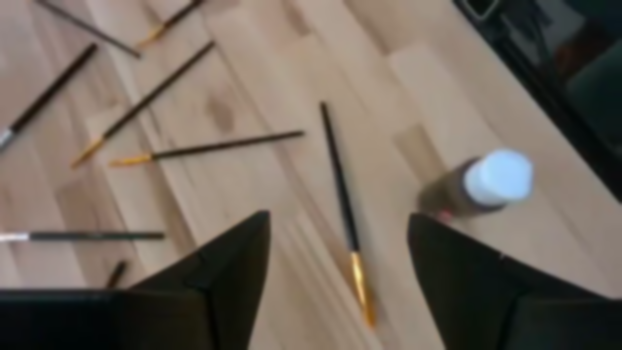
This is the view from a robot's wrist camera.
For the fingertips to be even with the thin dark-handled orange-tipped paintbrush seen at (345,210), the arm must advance 12.9cm.
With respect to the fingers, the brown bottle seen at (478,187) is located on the right.
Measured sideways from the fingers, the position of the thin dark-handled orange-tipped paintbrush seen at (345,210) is 1.5cm to the right.
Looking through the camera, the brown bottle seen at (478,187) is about 16.5cm away.
